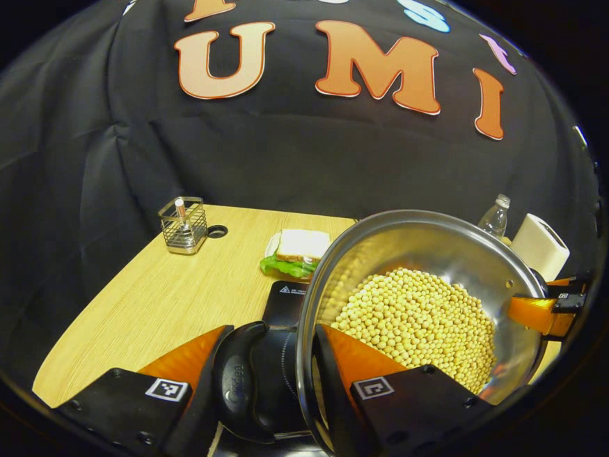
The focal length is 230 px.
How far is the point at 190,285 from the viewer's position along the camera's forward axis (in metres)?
0.31

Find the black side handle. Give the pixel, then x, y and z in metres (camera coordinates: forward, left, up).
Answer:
(239, 381), at (0.075, 0.026, -0.081)

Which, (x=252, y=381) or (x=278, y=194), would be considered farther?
(x=278, y=194)

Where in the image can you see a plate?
(273, 245)

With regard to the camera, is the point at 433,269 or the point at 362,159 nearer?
the point at 433,269

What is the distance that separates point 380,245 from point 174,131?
614 millimetres

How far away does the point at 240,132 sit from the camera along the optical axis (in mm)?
494

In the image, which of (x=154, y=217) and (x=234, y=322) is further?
(x=154, y=217)

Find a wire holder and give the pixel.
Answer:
(184, 224)

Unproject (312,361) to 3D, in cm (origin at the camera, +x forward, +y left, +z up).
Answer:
(10.6, -0.9, -8.7)

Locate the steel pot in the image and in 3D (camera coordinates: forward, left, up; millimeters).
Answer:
[420, 301], at (206, -132, -89)

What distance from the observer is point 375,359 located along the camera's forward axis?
0.09m

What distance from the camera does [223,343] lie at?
0.345 feet

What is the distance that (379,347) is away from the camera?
160mm

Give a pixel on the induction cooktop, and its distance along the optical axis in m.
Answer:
(285, 297), 0.279 m

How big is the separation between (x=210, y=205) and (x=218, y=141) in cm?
21.5

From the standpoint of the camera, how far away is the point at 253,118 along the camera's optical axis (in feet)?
1.54

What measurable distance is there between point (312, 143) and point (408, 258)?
39.6cm

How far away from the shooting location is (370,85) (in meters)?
0.39

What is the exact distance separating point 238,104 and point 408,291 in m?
0.56

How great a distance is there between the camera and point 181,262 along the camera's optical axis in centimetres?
36.1

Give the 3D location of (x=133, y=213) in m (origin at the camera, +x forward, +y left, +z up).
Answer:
(0.523, 0.519, 0.052)
